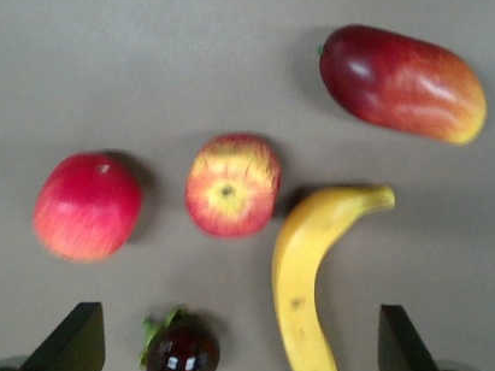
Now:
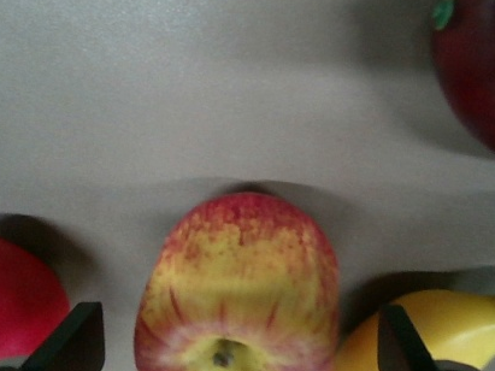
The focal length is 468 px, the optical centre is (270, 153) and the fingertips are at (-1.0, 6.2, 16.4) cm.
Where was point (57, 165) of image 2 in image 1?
[140, 123]
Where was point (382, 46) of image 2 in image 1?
[301, 67]
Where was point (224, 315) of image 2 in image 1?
[227, 170]
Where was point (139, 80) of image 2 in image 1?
[186, 80]
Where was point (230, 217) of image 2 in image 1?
[230, 139]
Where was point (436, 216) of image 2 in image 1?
[330, 151]
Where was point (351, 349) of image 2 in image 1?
[288, 216]
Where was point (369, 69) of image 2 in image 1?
[296, 78]
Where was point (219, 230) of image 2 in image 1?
[225, 143]
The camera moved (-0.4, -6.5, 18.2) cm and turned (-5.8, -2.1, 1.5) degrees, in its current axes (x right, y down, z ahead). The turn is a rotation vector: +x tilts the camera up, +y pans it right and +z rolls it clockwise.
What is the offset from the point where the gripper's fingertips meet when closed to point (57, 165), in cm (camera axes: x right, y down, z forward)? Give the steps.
In image 1: (140, 123)
Lens distortion: small
With the camera's turn undone = (140, 123) rotated by (5.8, 2.1, -1.5) degrees = (156, 79)
Disparity in x = 156 - 57 = 99 px
Pixels from centre = 156 - 270 = -114 px
Depth = (focal length * move right - pixels from centre * move ahead) / disparity = (468 * (-0.4) - (-114) * 18.2) / 99 = (-187.2 - (-2074.8)) / 99 = 1887.6 / 99 = 19.1 cm
Right of the camera = (x - centre x) * depth / focal length = (57 - 270) * 19.1 / 468 = -8.7 cm
Down from the camera = (y - centre y) * depth / focal length = (165 - 153) * 19.1 / 468 = 0.5 cm
From the fingertips = (right, down, depth) - fingertips = (-8.7, 0.5, 19.1) - (-1.0, 6.2, 16.4) = (-7.7, -5.7, 2.7) cm
Would closing now pinch that exact spot? no
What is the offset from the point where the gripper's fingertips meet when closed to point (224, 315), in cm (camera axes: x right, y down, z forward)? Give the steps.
In image 1: (227, 170)
Lens distortion: small
With the camera's turn undone = (227, 170) rotated by (5.8, 2.1, -1.5) degrees = (244, 123)
Disparity in y = 123 - 315 = -192 px
Pixels from centre = 123 - 153 = -30 px
Depth = (focal length * move down - pixels from centre * move ahead) / disparity = (468 * (-6.5) - (-30) * 18.2) / (-192) = (-3042 - (-546)) / (-192) = -2496 / (-192) = 13.0 cm
Right of the camera = (x - centre x) * depth / focal length = (224 - 270) * 13.0 / 468 = -1.3 cm
Down from the camera = (y - centre y) * depth / focal length = (315 - 153) * 13.0 / 468 = 4.5 cm
From the fingertips = (right, down, depth) - fingertips = (-1.3, 4.5, 13.0) - (-1.0, 6.2, 16.4) = (-0.3, -1.7, -3.4) cm
Would closing now pinch that exact spot? no
